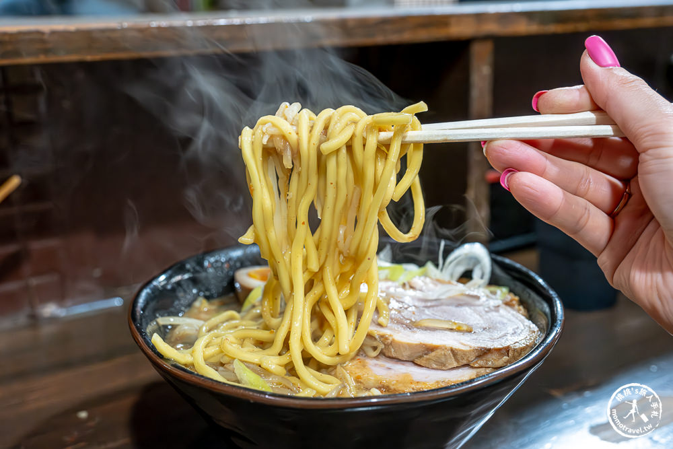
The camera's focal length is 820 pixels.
How far is the ramen bowl rim from me, looking through this camera?
The camera is 352 millimeters from the ramen bowl rim.
Is the spot at pixel 1,128 more remote from the camera than the wooden chopsticks at pixel 514,129?
Yes
What distance is there between the wooden chopsticks at pixel 514,129 and the ramen bowl rim at pixel 357,402?
My estimate is 160 millimeters.
Please report the distance between the lens and the sliced pork chashu at pixel 453,347.
That's 426 millimeters.
